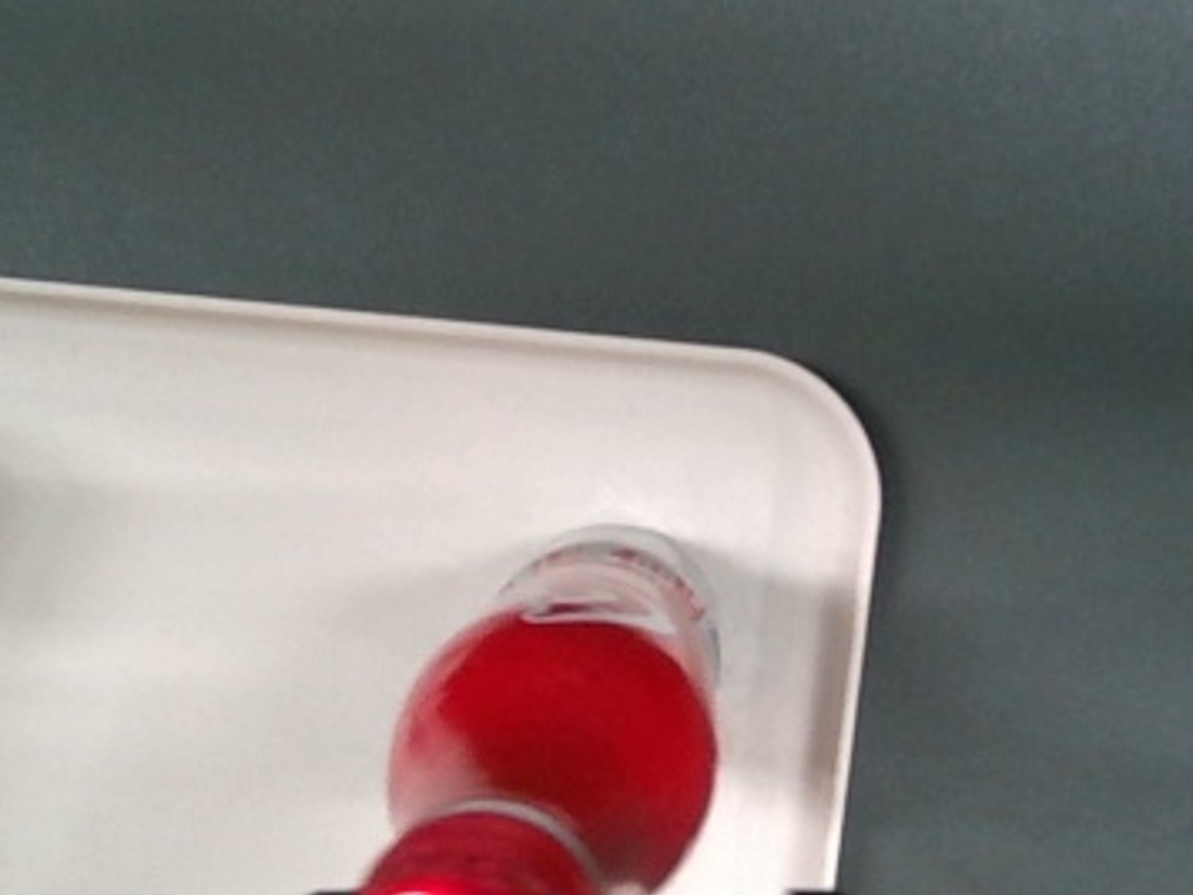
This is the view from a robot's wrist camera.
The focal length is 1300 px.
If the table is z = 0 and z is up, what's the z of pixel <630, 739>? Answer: Its height is 14.1 centimetres.
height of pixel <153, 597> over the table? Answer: Its height is 0.0 centimetres.
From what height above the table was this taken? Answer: It's 31.3 centimetres up.
